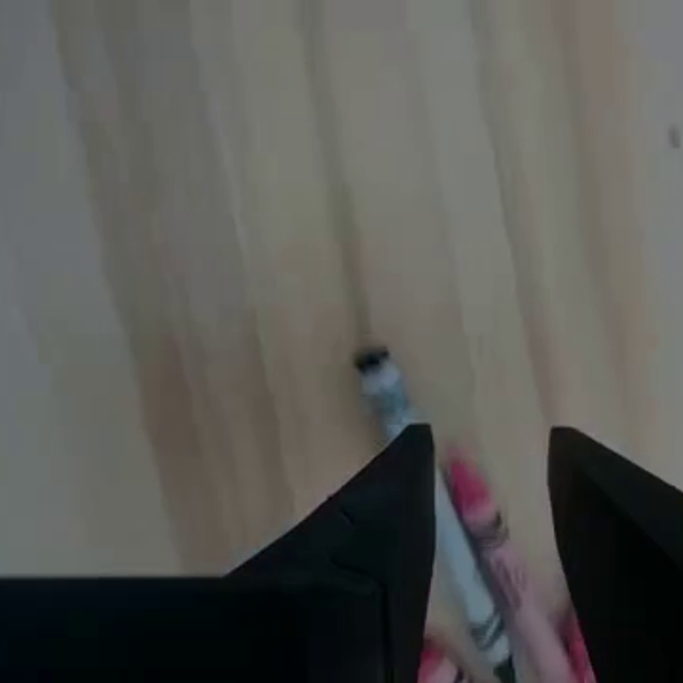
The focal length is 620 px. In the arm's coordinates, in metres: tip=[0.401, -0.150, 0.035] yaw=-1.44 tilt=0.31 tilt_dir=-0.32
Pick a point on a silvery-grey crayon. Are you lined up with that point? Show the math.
Silvery-grey crayon: pixel (384, 389)
Where the gripper would land: (457, 411)
Gap right in the picture ≈ -0.017 m
Gap up in the picture ≈ 0.005 m
Picture right, in the arm's axes = (cos(yaw), sin(yaw)) = (cos(-1.44), sin(-1.44)) = (0.130, -0.991)
Picture up, in the arm's axes = (-sin(yaw), cos(yaw)) = (0.991, 0.130)
Move = gap right × picture right + gap up × picture up = -0.017 × (0.130, -0.991) + 0.005 × (0.991, 0.130) = (0.003, 0.017) m
Target = tip + move = (0.401, -0.150) + (0.003, 0.017) = (0.404, -0.133) m
Distance to move = √(0.003² + 0.017²) = 0.017 m
Lined up (within 0.02 m)? 0.017 < 0.02, so yes
